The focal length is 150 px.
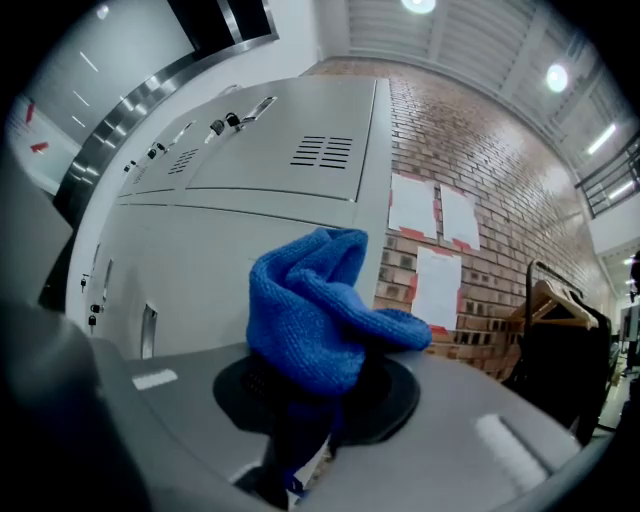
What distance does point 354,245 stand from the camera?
0.310ft

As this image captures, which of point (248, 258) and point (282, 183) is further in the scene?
point (282, 183)

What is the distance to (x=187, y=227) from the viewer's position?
15.6 cm

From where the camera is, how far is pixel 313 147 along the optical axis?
16.7 centimetres

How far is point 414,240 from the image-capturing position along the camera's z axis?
1.781 feet

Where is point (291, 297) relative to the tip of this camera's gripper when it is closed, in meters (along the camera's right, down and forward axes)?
(-0.006, -0.034, -0.042)

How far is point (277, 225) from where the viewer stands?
0.14 meters

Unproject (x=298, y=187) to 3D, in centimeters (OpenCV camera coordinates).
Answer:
(-2.4, -7.1, 15.0)

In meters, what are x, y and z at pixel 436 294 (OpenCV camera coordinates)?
(0.433, 0.148, 0.477)

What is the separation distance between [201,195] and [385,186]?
0.23m

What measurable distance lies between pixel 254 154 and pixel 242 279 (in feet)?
0.56

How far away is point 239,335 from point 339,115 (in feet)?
1.03

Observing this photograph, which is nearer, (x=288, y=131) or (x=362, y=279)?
(x=362, y=279)

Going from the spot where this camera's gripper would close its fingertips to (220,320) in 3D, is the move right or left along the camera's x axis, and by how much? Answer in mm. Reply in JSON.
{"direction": "left", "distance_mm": 87}

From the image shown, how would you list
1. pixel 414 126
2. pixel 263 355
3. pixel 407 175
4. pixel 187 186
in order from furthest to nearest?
pixel 414 126, pixel 407 175, pixel 187 186, pixel 263 355

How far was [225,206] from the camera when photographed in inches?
6.12

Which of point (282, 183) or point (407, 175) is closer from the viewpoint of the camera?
point (282, 183)

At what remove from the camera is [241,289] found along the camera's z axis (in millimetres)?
126

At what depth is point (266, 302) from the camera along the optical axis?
64mm

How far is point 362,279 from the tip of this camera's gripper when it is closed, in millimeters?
53

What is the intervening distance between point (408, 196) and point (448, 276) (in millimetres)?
381

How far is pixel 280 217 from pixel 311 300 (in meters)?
0.10

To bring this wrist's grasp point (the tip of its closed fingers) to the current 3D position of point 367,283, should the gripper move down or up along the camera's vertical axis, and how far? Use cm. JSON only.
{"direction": "up", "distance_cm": 3.0}

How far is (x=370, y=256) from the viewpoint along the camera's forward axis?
0.12 meters

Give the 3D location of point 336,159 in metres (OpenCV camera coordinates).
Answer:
(0.018, -0.110, 0.157)

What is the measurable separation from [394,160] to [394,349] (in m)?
0.88

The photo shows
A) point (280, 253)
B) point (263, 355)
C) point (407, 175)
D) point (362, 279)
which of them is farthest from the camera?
point (407, 175)
